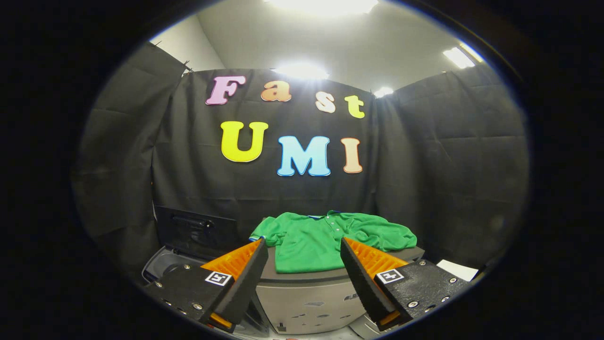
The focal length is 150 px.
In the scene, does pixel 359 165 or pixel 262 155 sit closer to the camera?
pixel 262 155

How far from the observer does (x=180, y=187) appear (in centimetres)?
74.3

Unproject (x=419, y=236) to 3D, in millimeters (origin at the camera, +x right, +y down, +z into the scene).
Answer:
(774, 472, 764)

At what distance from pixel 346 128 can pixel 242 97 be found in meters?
0.847

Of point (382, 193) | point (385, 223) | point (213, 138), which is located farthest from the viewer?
point (382, 193)

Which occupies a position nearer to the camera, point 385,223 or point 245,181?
point 385,223

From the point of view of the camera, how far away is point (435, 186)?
749mm

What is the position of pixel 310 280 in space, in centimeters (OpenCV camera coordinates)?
(0.9, 20.7, 20.9)

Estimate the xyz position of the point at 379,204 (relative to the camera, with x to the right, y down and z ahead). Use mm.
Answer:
(587, 255, 1123)

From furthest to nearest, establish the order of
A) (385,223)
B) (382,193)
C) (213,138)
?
1. (382,193)
2. (213,138)
3. (385,223)

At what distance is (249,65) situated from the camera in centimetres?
108.1

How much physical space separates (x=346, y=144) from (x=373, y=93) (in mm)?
816

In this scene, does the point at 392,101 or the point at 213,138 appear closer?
the point at 213,138

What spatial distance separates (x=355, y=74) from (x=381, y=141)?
3.866 ft

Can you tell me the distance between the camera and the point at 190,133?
2.519 ft

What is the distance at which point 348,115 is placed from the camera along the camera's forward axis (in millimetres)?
1172

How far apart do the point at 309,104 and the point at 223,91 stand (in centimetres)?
67.2

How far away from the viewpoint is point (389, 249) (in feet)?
0.927

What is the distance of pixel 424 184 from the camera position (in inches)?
32.72

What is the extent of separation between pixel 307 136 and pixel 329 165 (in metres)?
0.280

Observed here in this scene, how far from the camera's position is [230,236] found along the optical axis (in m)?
0.427

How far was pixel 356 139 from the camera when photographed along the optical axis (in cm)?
116.9

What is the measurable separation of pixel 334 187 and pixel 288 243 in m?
0.833
